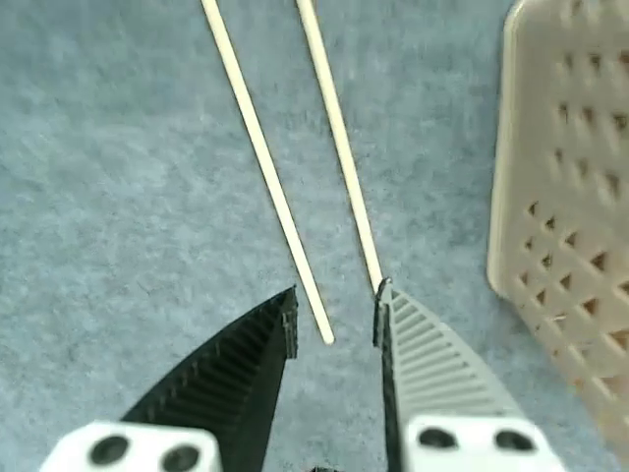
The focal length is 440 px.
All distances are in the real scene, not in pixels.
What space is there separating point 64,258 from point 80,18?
0.113m

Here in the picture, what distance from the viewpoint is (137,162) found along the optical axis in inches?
8.11

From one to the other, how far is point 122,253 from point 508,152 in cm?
18.7

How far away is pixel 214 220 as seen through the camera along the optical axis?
215 millimetres

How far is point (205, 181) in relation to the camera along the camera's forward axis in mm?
208

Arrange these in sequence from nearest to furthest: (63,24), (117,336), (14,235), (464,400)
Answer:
(464,400), (63,24), (14,235), (117,336)

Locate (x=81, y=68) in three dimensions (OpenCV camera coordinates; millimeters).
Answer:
(-100, -72, 193)

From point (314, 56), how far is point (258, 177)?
5.8 cm

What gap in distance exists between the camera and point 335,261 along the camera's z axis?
0.220 meters

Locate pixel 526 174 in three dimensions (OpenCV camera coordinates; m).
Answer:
(0.085, -0.025, 0.178)

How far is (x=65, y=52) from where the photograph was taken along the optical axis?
0.625ft

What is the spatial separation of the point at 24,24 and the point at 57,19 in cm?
1.5

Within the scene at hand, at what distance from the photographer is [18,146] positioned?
0.206m

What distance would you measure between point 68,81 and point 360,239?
5.85 inches

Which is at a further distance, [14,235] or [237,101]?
[14,235]

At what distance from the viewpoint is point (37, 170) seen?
20.9cm

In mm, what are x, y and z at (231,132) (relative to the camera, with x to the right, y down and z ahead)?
(-37, -47, 199)

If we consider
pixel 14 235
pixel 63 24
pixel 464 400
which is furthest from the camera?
pixel 14 235

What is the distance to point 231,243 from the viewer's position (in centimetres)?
21.9

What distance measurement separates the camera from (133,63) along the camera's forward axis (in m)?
0.191

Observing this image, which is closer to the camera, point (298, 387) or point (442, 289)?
point (442, 289)

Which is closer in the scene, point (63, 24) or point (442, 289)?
point (63, 24)

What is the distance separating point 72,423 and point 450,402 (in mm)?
265
